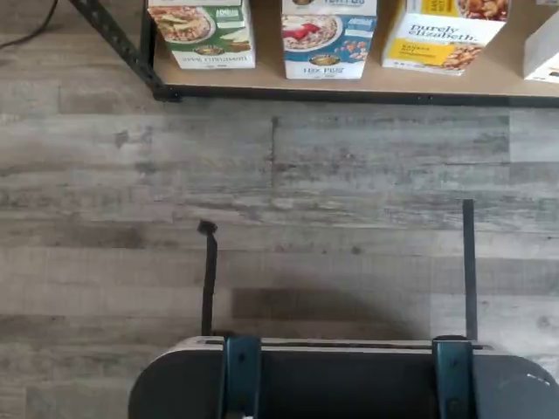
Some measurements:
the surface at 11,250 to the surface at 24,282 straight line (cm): 6
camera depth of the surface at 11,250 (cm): 97
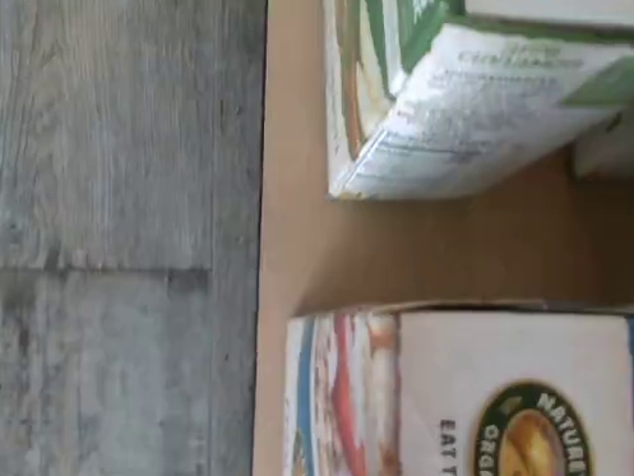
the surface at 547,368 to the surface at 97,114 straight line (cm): 34
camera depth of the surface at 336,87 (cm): 29
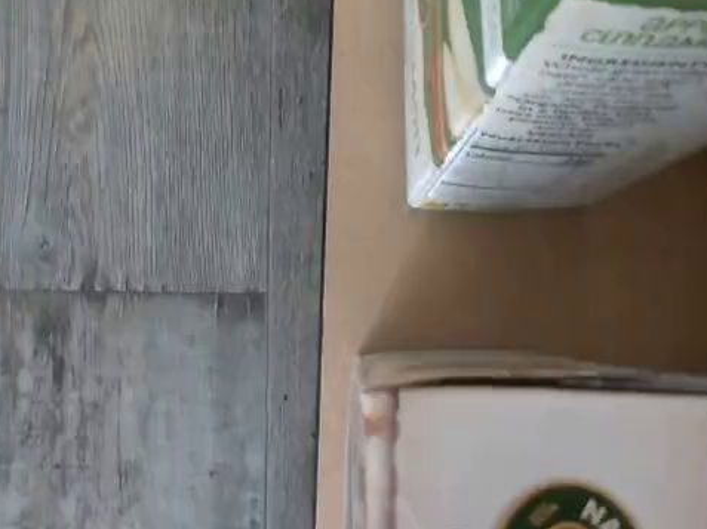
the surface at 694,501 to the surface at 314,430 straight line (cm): 29
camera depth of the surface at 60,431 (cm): 39
